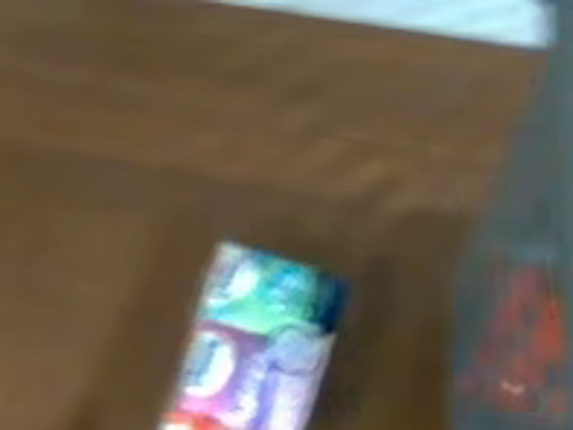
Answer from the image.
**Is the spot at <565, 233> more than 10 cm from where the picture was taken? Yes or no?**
yes

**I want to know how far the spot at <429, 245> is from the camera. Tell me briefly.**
About 61.5 cm from the camera.

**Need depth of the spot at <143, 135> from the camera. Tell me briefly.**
62.9 cm from the camera.

